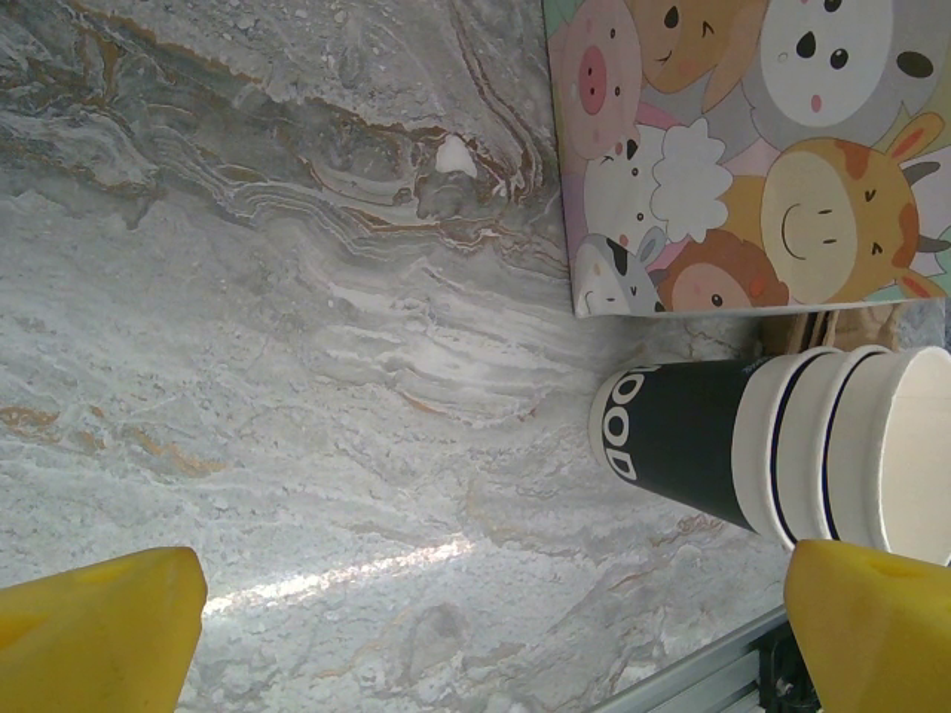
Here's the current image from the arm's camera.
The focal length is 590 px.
Find the gripper displacement, left-right and up-down in the camera view, that aligns it with the cartoon-printed bag at pixel (754, 149). Use cm.
=> 8.9 to the right, 5.1 up
Horizontal alignment with the cup at pixel (797, 482) requires moving which way, left or right?
=> right
In gripper-forward terms, how far away is the cup at pixel (797, 482) from the tips, in cm?
=> 10.2
